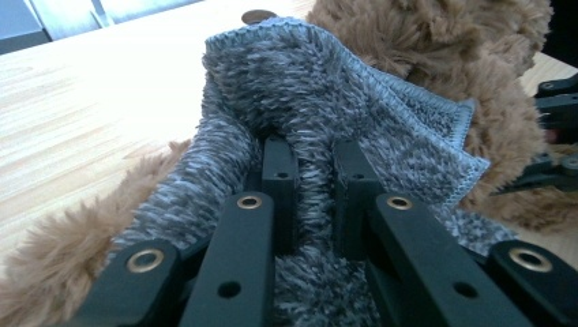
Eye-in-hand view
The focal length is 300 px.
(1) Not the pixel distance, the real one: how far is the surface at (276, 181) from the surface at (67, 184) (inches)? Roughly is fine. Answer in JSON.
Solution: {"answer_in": 8}
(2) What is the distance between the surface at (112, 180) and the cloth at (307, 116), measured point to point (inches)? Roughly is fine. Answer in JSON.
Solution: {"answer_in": 7}
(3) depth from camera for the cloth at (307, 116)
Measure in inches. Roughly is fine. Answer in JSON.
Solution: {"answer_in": 4}
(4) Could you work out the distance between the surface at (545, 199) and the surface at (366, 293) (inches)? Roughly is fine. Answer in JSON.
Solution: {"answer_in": 8}
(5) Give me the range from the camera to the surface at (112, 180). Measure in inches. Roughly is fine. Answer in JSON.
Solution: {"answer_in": 9}
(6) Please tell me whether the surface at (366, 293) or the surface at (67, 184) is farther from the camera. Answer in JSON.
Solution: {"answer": "surface at (67, 184)"}
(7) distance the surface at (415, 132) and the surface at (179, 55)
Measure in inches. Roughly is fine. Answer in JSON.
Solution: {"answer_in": 12}
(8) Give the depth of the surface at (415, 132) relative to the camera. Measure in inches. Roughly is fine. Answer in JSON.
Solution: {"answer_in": 4}
